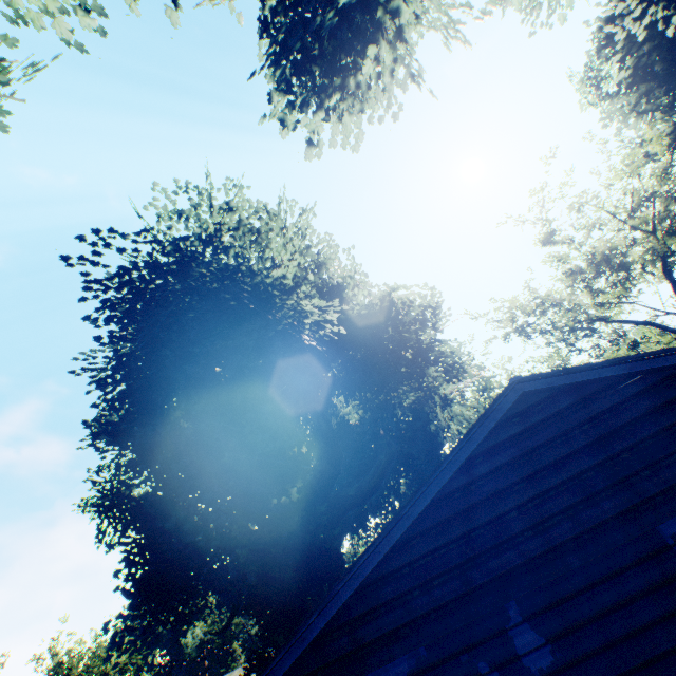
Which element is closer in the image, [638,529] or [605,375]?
[638,529]

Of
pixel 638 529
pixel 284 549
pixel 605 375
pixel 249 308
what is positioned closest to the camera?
pixel 638 529

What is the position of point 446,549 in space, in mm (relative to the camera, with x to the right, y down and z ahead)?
(1530, 2993, 4777)

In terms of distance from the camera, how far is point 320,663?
180 inches

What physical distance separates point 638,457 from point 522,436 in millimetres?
1391

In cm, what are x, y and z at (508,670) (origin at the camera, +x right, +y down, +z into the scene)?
(200, 389, 396)

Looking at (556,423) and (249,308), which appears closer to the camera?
(556,423)

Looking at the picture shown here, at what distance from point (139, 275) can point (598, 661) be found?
52.3 feet

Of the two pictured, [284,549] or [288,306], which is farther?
[284,549]

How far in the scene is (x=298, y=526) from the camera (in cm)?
1627

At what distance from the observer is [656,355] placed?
4.64 metres

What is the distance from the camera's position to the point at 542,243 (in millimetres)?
25891

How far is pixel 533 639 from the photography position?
13.2ft

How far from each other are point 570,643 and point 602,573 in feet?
2.89

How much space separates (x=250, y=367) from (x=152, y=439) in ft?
24.3

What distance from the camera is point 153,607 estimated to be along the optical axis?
20750 millimetres

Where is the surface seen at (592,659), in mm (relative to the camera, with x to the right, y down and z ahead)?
(2845, 3602, 3785)

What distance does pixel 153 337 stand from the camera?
55.5 feet

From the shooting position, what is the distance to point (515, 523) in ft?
15.3

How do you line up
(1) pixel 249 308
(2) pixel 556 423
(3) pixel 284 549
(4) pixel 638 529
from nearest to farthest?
(4) pixel 638 529 → (2) pixel 556 423 → (1) pixel 249 308 → (3) pixel 284 549

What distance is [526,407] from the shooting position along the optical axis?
542 cm

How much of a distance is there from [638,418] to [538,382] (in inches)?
55.3

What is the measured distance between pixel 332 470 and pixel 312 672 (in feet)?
44.5
